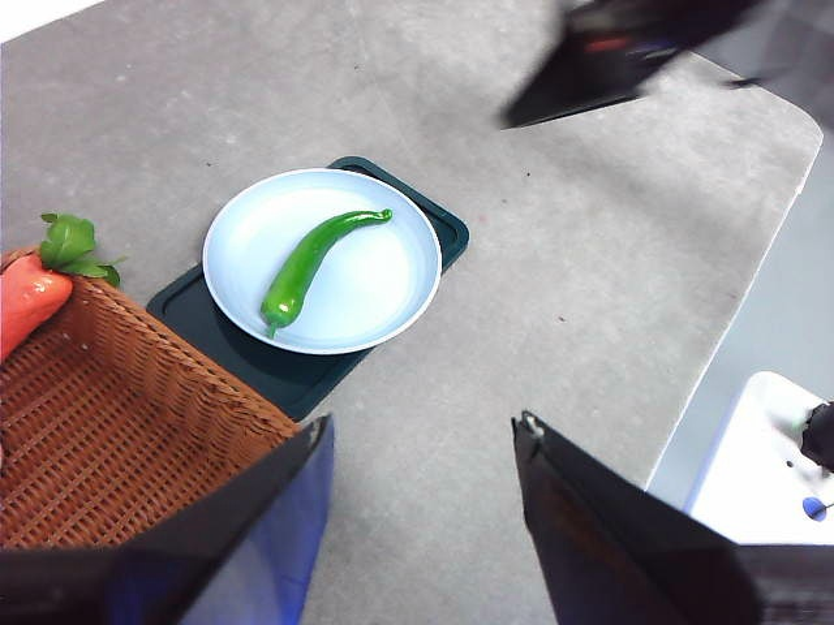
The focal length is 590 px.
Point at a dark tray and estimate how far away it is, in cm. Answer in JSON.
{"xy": [293, 380], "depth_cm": 46.8}
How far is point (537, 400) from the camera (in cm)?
49.3
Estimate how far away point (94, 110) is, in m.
0.604
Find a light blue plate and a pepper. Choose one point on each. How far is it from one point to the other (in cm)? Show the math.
Light blue plate: pixel (378, 279), depth ≈ 53.3 cm
Pepper: pixel (282, 305), depth ≈ 47.9 cm
Gap in the image plane ≈ 7.8 cm
Depth gap = 53.3 - 47.9 = 5.4 cm
Total distance = sqrt(gap in the image plane^2 + depth gap^2) = sqrt(7.8^2 + 5.4^2) = 9.5 cm
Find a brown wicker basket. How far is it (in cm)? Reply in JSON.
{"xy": [125, 426], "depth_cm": 42.3}
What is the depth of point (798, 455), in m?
0.493
